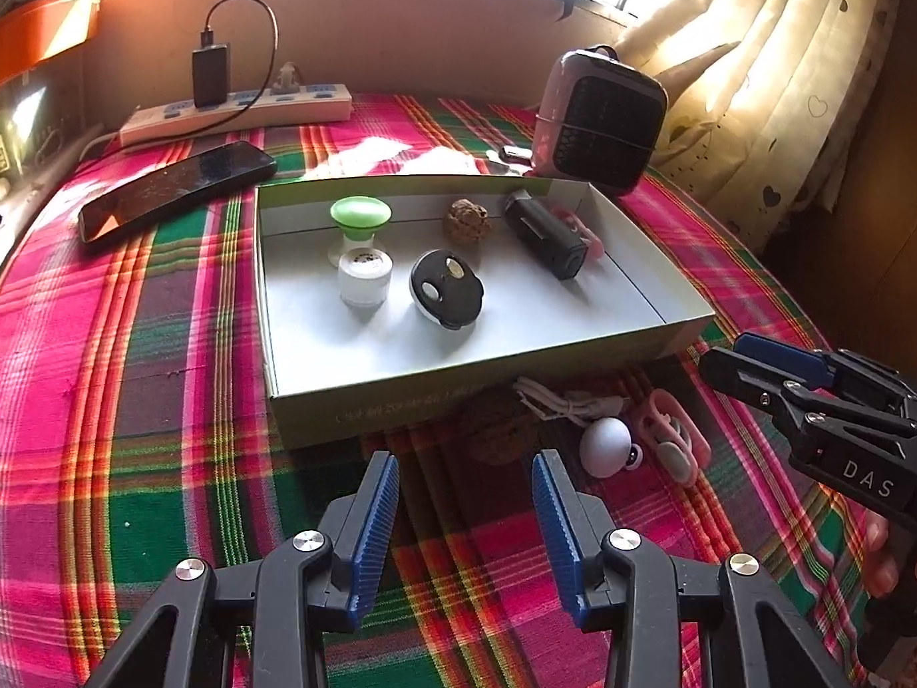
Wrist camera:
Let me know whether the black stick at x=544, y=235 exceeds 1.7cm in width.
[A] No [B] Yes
[B]

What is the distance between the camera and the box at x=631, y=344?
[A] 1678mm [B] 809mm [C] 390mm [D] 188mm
[D]

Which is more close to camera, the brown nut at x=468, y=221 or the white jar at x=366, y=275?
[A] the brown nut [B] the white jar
[B]

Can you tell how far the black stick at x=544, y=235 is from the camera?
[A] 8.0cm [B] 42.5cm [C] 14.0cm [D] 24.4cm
[D]

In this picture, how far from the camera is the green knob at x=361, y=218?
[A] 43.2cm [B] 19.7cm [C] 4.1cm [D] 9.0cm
[B]

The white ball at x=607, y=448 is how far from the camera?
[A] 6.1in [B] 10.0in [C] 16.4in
[A]

